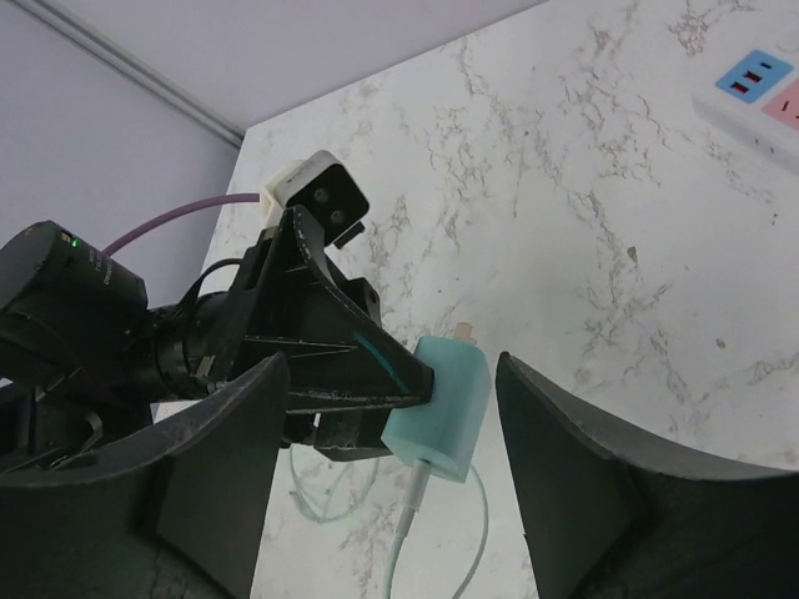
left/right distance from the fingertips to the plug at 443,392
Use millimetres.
18 mm to the right
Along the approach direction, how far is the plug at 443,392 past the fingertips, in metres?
0.006 m
